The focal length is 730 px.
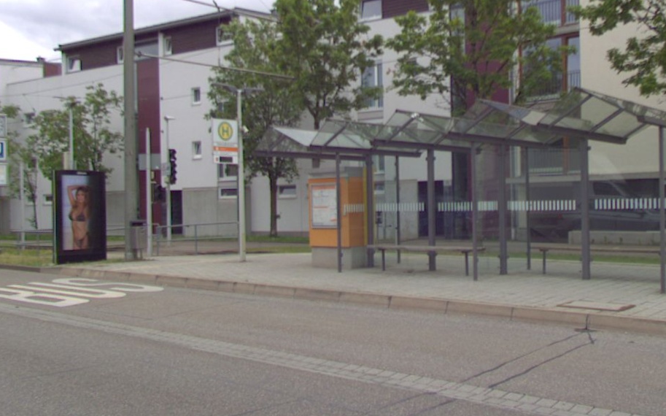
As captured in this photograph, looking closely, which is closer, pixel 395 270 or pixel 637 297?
pixel 637 297

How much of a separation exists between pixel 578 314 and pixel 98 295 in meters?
8.75

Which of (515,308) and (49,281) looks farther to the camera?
(49,281)

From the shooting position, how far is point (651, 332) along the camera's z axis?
789 cm

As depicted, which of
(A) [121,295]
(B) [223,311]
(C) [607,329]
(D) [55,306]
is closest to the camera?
(C) [607,329]

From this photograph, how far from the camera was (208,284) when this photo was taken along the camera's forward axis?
13425mm

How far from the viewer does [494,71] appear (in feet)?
75.6

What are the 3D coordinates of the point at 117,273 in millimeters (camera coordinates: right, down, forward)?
(-4585, 1352, 15662)

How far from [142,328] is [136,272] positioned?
6.11m

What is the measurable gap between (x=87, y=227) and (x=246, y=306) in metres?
9.65

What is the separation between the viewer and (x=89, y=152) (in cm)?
4228

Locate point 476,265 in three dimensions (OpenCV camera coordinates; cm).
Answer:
(289, 112, 1452)

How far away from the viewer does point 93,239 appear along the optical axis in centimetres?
1979

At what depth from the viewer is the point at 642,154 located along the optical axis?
24.6 m

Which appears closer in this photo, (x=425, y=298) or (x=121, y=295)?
(x=425, y=298)

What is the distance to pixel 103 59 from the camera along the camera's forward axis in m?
41.5

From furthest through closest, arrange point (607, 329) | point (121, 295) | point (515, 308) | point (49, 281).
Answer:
point (49, 281) > point (121, 295) > point (515, 308) > point (607, 329)

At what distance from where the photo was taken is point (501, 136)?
12265mm

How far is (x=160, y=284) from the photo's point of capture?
1441 centimetres

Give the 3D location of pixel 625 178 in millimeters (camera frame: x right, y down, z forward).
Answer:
(9670, -948, 23688)

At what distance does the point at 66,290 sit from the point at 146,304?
3250mm

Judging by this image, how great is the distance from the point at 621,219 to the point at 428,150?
1323 cm

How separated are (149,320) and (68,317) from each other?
63.7 inches
